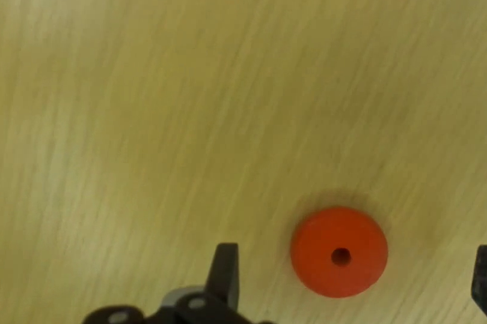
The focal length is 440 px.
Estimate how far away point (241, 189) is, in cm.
17.2
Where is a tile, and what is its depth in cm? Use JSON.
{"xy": [338, 227], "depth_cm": 16.6}
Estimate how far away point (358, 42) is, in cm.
15.6
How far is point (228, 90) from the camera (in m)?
0.161
